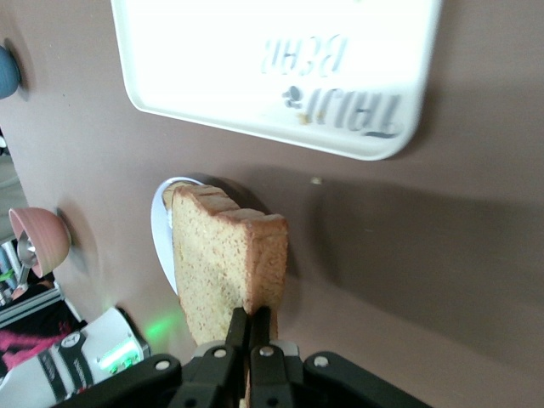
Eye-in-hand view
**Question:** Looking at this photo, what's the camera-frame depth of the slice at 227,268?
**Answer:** 15.8 centimeters.

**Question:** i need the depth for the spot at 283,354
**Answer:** 11.7 centimeters.

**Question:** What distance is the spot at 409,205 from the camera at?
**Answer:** 24.7 centimeters.

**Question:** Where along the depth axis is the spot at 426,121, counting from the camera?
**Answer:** 22.2 centimeters.

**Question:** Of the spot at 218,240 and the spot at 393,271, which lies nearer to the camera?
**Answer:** The spot at 218,240.

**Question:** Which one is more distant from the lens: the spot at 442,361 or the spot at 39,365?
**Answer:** The spot at 39,365.

